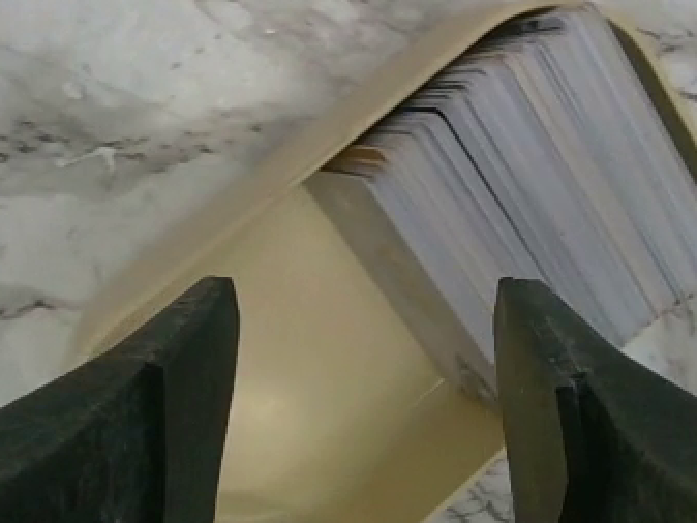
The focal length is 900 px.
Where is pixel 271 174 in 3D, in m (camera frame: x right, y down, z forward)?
(-0.020, -0.024, 0.243)

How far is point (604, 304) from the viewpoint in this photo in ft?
0.761

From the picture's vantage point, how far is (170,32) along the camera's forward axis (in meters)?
0.245

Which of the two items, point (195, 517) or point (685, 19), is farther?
point (685, 19)

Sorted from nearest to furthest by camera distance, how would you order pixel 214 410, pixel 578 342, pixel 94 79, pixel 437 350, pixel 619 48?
pixel 578 342 → pixel 214 410 → pixel 619 48 → pixel 94 79 → pixel 437 350

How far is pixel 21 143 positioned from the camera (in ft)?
0.792

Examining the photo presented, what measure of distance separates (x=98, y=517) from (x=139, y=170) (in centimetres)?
18.0

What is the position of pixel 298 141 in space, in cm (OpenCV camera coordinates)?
(-1.4, -3.4, 25.0)

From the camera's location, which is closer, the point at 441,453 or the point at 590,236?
the point at 590,236

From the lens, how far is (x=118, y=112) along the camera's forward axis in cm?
24.6

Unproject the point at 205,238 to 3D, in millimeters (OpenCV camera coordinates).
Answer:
(-38, -7, 246)

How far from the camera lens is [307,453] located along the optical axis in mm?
281

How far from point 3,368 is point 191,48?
102 millimetres

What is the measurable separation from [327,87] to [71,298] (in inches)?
3.66

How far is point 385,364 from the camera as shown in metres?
0.281

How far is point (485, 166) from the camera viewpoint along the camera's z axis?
21.5 centimetres

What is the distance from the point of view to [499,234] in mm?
219

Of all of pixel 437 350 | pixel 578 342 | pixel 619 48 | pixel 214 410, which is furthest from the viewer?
pixel 437 350

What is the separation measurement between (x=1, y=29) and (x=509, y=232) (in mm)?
141

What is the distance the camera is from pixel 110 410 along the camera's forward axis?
91 millimetres

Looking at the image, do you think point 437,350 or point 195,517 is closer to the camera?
point 195,517

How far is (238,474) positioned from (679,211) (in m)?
0.150

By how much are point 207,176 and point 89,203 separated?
0.107 feet
